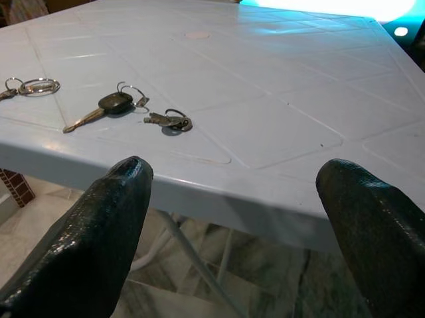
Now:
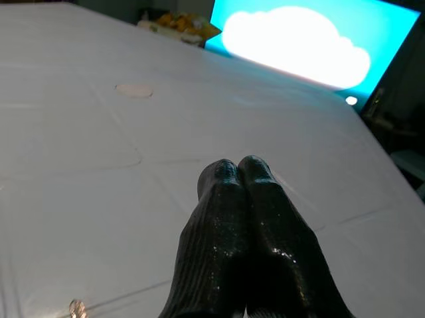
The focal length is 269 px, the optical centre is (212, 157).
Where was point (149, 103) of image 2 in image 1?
[208, 40]
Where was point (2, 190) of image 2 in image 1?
[150, 79]
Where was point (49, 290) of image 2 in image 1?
[186, 102]
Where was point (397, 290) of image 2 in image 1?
[376, 100]
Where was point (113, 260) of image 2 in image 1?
[210, 95]
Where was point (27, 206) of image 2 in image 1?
[163, 83]
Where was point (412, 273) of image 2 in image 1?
[391, 95]
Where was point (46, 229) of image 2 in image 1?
[176, 89]
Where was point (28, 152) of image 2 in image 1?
[152, 67]
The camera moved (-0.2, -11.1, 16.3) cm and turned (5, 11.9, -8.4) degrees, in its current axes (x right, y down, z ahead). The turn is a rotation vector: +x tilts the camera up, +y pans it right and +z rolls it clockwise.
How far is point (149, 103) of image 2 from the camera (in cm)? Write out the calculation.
Match in image 1: (208, 40)
Lens distortion: small
Corrected for the turn = (208, 40) rotated by (-5, -11.9, 8.4) degrees = (168, 62)
Disparity in y = 62 − 103 = -41 px
Pixels from centre = 62 − 157 = -95 px
Depth = (focal length × move down − pixels from centre × move ahead) ÷ disparity = (269 × (-11.1) − (-95) × 16.3) ÷ (-41) = (-2985.9 − (-1548.5)) ÷ (-41) = -1437.4 ÷ (-41) = 35.1 cm
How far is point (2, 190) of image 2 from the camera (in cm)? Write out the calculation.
Match in image 1: (150, 79)
Lens distortion: small
Corrected for the turn = (150, 79) rotated by (-5, -11.9, 8.4) degrees = (101, 87)
Disparity in y = 87 − 190 = -103 px
Pixels from centre = 87 − 157 = -70 px
Depth = (focal length × move down − pixels from centre × move ahead) ÷ disparity = (269 × (-11.1) − (-70) × 16.3) ÷ (-103) = (-2985.9 − (-1141)) ÷ (-103) = -1844.9 ÷ (-103) = 17.9 cm
